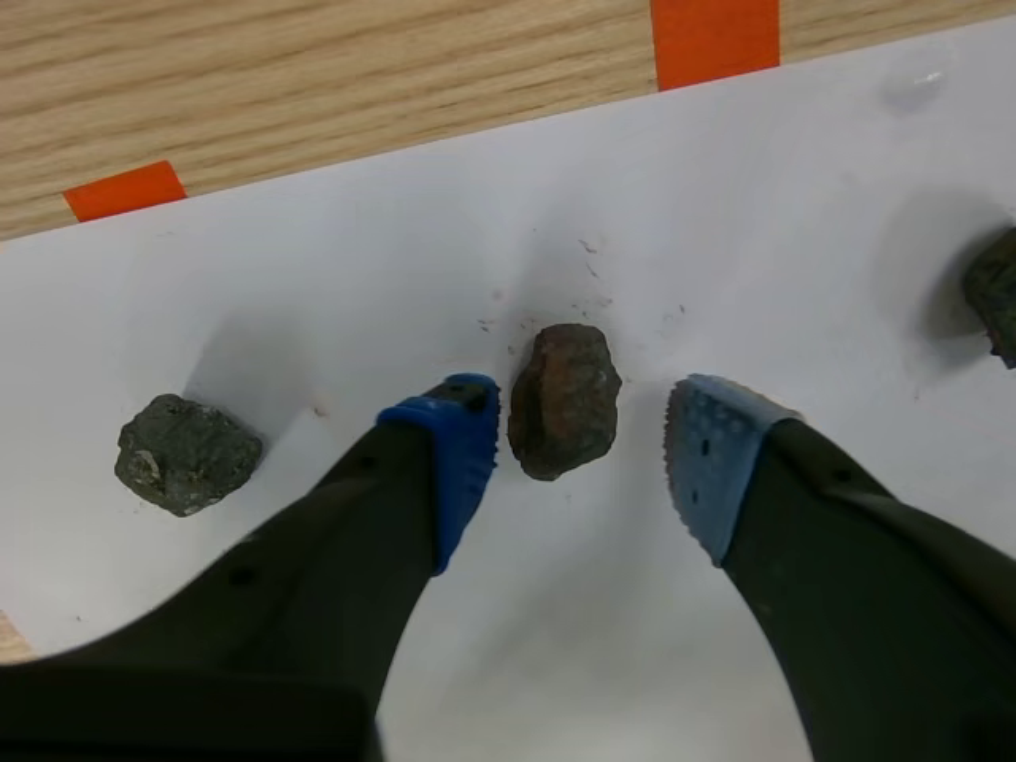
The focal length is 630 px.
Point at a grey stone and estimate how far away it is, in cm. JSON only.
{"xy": [184, 454], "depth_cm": 10.8}
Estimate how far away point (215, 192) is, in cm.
10.6
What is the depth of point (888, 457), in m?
0.14
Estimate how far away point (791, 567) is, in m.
0.10
